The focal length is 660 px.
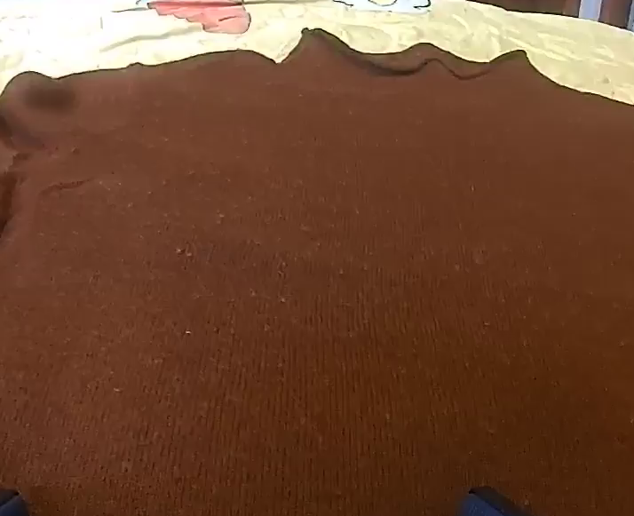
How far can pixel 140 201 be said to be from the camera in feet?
0.810

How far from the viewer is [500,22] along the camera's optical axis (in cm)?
60.4

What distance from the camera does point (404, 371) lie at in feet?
0.586

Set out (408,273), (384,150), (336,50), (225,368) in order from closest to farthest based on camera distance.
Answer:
(225,368) < (408,273) < (384,150) < (336,50)

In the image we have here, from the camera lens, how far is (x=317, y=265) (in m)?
0.218

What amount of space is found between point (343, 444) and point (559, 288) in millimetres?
106

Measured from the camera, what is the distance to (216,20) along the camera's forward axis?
0.523m

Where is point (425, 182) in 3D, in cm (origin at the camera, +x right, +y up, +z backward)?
(4.6, 3.2, -27.6)

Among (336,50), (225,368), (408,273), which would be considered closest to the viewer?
(225,368)

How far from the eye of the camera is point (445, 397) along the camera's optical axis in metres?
0.171

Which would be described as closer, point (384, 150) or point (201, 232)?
point (201, 232)

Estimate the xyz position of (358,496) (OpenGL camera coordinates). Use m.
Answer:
(0.010, -0.053, -0.142)

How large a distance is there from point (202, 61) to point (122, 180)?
0.523 feet

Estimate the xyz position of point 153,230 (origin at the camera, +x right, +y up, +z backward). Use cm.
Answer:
(-5.7, 1.0, -23.0)

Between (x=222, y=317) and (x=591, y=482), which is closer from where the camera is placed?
(x=591, y=482)

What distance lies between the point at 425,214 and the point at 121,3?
1.520 feet

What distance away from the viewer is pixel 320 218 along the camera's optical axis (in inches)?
9.65

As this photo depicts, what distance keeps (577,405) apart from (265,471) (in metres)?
0.088

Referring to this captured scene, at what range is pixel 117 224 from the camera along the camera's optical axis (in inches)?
9.16

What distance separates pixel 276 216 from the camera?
0.243 m

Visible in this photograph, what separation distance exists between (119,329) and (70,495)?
0.059 metres

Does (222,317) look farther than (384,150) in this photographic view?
No

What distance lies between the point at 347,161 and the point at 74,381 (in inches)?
6.38
